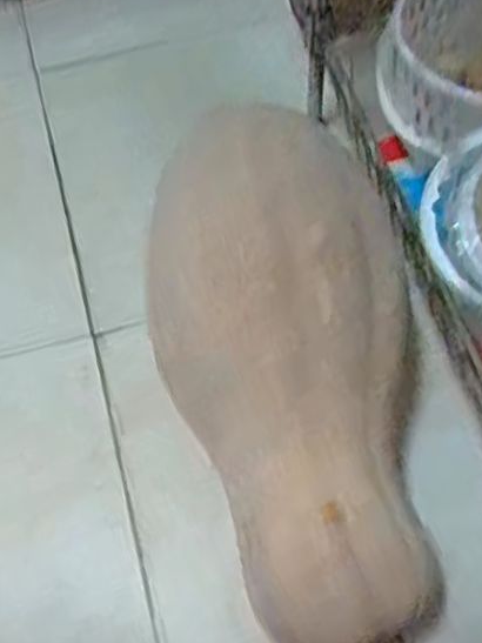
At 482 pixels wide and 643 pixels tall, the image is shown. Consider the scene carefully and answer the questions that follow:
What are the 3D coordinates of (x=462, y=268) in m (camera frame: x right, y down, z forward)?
(0.127, -0.030, 0.456)

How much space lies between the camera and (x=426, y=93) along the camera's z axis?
56.3 cm

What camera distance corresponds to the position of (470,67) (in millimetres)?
610

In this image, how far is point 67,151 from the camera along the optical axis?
35.05 inches

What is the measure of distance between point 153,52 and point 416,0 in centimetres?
34.0

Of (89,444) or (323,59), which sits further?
(323,59)

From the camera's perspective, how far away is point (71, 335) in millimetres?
595

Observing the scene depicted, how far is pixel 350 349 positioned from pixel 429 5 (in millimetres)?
309

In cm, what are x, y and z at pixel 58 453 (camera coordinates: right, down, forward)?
(-12.7, 9.2, 54.7)

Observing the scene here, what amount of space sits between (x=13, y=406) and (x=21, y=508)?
73 millimetres

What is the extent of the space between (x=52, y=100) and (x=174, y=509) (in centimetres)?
48.0

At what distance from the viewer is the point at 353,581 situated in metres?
0.401

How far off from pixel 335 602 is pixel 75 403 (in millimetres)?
240

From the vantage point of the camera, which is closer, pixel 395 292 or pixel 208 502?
pixel 395 292

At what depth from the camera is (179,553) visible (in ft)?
1.717

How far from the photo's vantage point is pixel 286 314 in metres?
0.426

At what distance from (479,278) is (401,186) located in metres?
0.175

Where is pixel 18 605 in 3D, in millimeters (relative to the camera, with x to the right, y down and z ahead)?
(-149, 190, 518)

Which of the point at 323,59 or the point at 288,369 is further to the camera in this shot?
the point at 323,59

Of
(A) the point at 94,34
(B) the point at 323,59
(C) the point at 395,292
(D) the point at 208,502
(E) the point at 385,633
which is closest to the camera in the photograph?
(E) the point at 385,633

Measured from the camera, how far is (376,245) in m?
0.452

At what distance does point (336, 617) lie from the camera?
40.0cm

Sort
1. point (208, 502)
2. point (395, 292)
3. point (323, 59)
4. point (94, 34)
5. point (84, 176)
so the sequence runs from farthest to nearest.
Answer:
point (84, 176) > point (94, 34) > point (323, 59) > point (208, 502) > point (395, 292)
